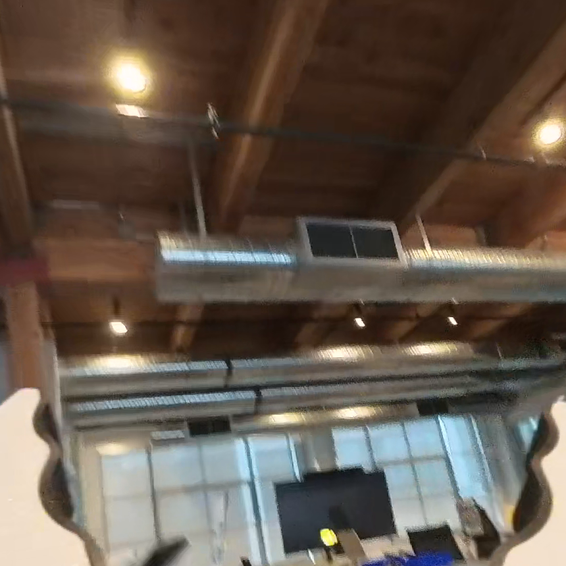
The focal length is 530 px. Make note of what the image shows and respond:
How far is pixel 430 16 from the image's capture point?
9.964ft

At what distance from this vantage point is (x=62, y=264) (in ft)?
11.61

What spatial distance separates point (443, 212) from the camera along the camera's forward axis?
15.093 feet

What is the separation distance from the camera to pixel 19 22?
2732mm

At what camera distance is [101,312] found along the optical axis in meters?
4.85

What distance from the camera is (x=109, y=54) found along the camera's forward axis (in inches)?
115.15

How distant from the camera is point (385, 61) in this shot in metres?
3.23
